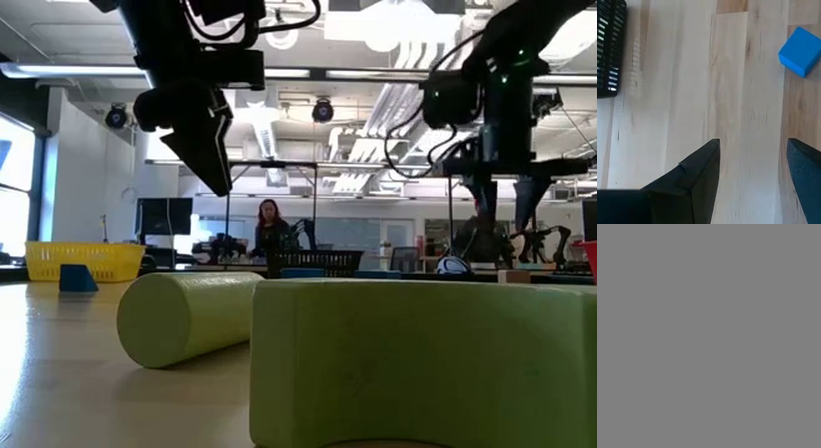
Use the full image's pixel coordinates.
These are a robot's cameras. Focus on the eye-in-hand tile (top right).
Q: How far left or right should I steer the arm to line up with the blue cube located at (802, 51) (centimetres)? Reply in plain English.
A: Should be 4.6 centimetres right.
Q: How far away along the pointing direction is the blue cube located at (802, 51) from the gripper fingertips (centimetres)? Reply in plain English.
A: The blue cube located at (802, 51): 8.7 centimetres.
